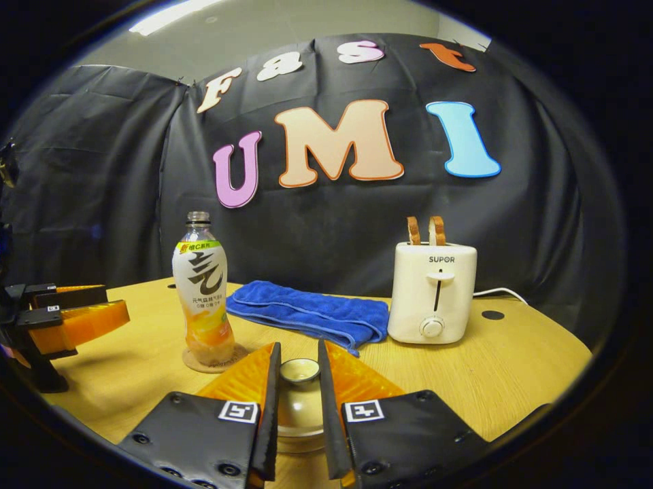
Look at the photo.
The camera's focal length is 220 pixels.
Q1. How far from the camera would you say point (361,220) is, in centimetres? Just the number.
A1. 69.1

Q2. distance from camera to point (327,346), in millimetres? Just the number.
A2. 138

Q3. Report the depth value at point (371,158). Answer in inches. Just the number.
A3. 26.0

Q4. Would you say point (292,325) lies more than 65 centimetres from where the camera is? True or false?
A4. False

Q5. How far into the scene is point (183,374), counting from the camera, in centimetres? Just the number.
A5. 19.0

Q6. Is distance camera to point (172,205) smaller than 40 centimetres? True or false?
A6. False

